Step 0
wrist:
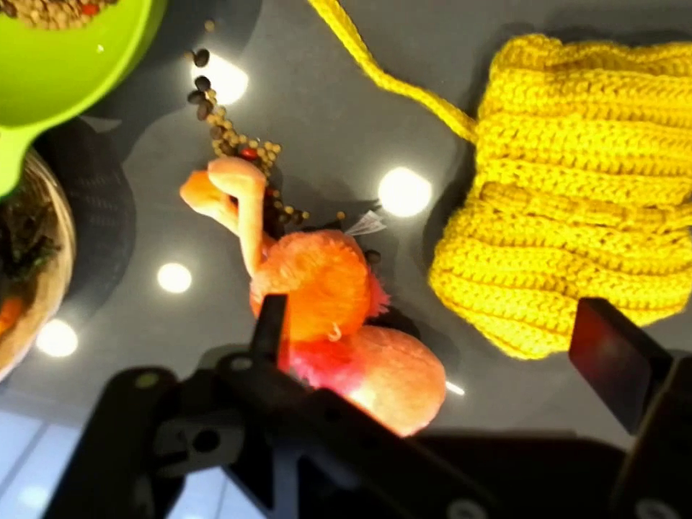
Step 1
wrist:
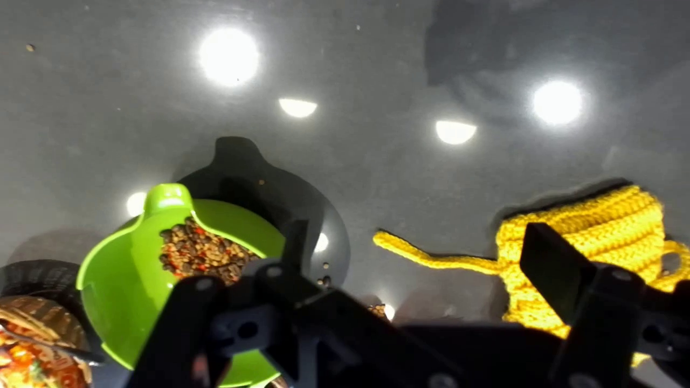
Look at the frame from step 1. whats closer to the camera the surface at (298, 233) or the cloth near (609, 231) The surface at (298, 233)
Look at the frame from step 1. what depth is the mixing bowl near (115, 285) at 353 mm
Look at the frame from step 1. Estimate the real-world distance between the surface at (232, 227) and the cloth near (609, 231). 313 mm
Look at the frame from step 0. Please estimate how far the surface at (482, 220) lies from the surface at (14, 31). 297 mm
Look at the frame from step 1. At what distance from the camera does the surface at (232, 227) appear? 311 mm
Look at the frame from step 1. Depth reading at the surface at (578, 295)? 126 mm
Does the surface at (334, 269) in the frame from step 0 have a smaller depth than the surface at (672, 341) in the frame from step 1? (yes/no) No
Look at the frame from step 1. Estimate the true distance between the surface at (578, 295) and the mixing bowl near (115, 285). 364 mm
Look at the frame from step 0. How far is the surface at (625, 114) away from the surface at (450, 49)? 106 mm
